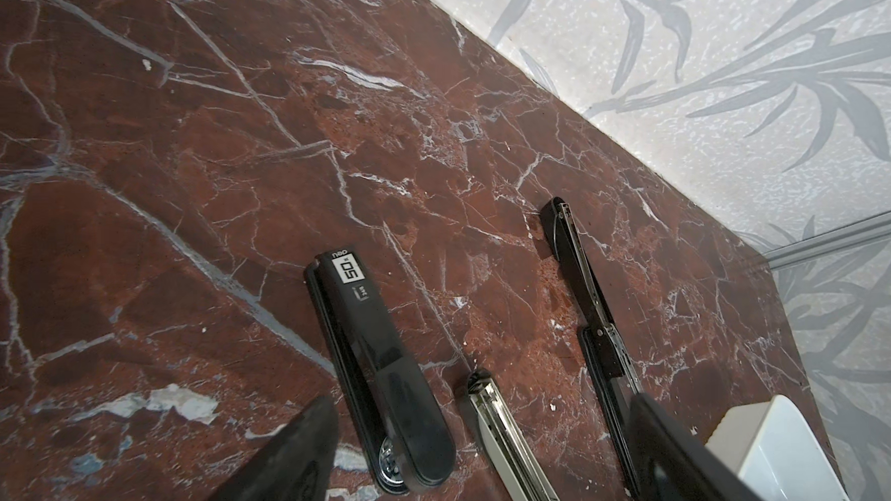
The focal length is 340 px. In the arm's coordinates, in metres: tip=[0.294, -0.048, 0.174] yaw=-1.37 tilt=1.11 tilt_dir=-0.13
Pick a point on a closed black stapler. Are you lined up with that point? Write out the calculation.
Closed black stapler: pixel (387, 374)
Going straight down, the gripper lands at: (336, 431)
Offset right in the picture: about 0.010 m
Offset up in the picture: about 0.025 m
Picture right, in the arm's axes = (cos(yaw), sin(yaw)) = (cos(-1.37), sin(-1.37)) = (0.199, -0.980)
Picture up, in the arm's axes = (-sin(yaw), cos(yaw)) = (0.980, 0.199)
Move = offset right * picture right + offset up * picture up = 0.010 * (0.199, -0.980) + 0.025 * (0.980, 0.199) = (0.026, -0.005) m
New position = tip + move = (0.294, -0.048) + (0.026, -0.005) = (0.320, -0.053) m
Length of the move = sqrt(0.026^2 + (-0.005)^2) = 0.026 m
Lined up (within 0.02 m)? 0.026 >= 0.02, so no
